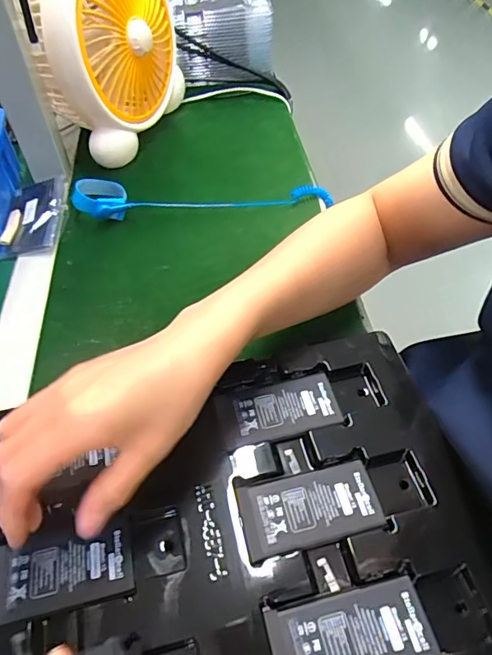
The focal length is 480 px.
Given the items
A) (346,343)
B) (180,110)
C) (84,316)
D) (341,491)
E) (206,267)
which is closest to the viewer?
(341,491)

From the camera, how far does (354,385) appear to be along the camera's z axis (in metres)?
0.374

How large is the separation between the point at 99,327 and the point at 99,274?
0.069m

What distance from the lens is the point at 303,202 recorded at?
0.539 meters

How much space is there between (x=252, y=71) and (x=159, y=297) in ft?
1.523

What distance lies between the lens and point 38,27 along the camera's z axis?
0.464 meters

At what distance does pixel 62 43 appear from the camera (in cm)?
48.4

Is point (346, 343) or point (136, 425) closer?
point (136, 425)

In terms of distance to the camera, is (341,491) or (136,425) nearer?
(136,425)

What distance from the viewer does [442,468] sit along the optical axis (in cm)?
33.1

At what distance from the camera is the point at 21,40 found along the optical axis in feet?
1.500

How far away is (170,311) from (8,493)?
23.9 cm

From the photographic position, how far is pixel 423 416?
1.166ft

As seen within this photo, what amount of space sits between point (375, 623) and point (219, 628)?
0.086m

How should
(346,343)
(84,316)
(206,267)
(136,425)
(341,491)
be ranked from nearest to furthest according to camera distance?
(136,425) → (341,491) → (346,343) → (84,316) → (206,267)

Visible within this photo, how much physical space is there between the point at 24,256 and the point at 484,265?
1.664 ft

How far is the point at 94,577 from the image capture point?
0.959ft

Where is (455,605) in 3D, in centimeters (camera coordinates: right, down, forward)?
(11.8, 15.6, 29.0)

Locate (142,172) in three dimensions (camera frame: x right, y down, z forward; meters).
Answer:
(-0.128, -0.193, 0.573)

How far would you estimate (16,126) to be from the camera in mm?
610

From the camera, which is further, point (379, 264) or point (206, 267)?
point (206, 267)

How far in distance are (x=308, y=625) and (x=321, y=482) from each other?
0.079m

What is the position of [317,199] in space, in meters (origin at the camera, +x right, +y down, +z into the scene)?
(0.082, -0.149, 0.542)
